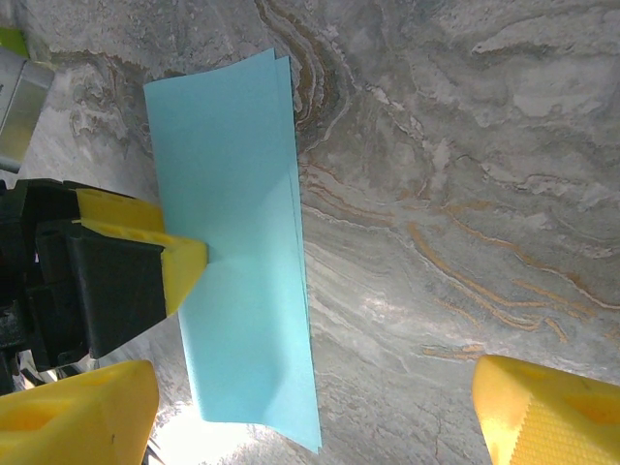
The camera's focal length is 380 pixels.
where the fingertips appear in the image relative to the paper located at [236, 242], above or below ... below
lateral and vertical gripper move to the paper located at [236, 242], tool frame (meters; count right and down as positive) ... [-0.041, 0.020]
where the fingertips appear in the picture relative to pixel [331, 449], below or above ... above
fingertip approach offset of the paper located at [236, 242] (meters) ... 0.114
